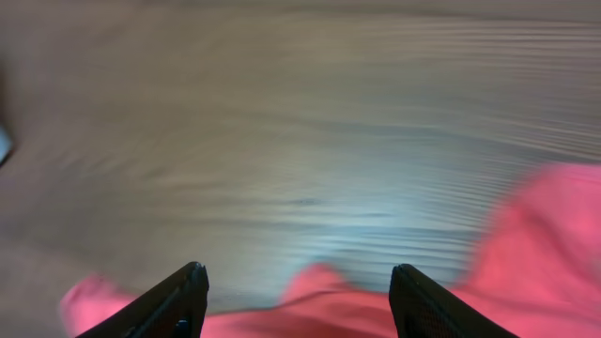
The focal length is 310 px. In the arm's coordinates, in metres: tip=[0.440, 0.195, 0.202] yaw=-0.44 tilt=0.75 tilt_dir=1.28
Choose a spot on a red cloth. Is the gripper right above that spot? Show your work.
Red cloth: pixel (531, 285)
Spot straight below the gripper: (328, 271)
Offset right in the image ≈ 0.176 m
Offset up in the image ≈ -0.011 m
Image right, in the arm's axes = (cos(yaw), sin(yaw)) = (cos(-0.44), sin(-0.44)) = (0.905, -0.426)
Image up, in the arm's axes = (-sin(yaw), cos(yaw)) = (0.426, 0.905)
Move = offset right · image right + offset up · image up = 0.176 · (0.905, -0.426) + (-0.011) · (0.426, 0.905) = (0.155, -0.085) m
Target = tip + move = (0.440, 0.195) + (0.155, -0.085) = (0.595, 0.110) m
Distance to move = √(0.155² + (-0.085)²) = 0.177 m
Lined up (within 0.02 m)? 0.177 ≥ 0.02, so no
